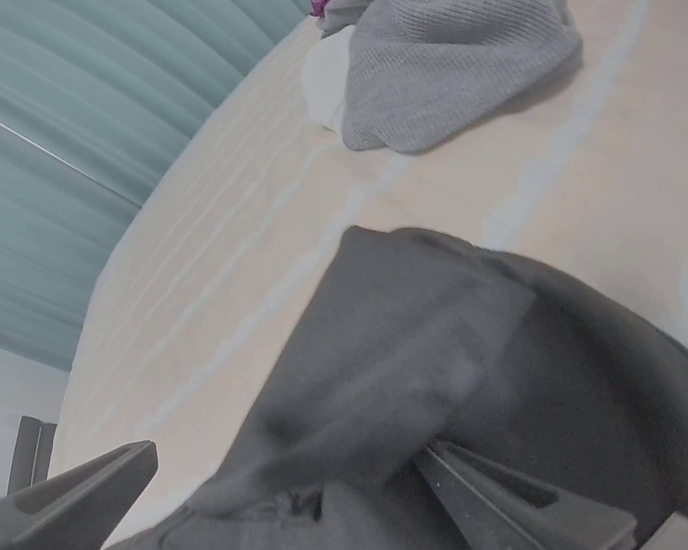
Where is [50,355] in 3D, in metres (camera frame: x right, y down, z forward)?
(-2.134, 0.554, 1.284)

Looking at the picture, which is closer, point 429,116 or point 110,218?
point 429,116

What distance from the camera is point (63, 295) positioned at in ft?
3.78

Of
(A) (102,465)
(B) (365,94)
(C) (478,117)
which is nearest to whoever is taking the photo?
(A) (102,465)

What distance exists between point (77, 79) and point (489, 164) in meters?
1.49

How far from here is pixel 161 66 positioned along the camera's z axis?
876mm

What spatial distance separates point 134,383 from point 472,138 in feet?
1.21

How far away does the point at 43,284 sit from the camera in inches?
41.23

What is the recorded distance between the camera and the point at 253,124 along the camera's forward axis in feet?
1.29

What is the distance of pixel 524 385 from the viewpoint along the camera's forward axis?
0.08 meters

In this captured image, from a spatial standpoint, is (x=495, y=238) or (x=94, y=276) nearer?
(x=495, y=238)

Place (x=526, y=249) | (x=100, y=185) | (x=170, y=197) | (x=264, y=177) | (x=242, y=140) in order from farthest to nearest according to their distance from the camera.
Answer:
(x=100, y=185)
(x=170, y=197)
(x=242, y=140)
(x=264, y=177)
(x=526, y=249)

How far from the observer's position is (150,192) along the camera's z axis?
3.746 ft

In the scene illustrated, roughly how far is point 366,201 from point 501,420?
12.8 cm

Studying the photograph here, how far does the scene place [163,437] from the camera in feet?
0.55

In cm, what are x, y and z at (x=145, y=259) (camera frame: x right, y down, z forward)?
(-34.9, -3.5, 42.0)

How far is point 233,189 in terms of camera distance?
30.5 cm

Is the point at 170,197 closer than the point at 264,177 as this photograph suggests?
No

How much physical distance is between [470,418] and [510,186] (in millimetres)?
98

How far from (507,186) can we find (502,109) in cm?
5.7

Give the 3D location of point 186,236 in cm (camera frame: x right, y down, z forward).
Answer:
(-20.3, -5.6, 33.0)

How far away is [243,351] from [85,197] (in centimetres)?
148.8

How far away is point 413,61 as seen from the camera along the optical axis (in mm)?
147
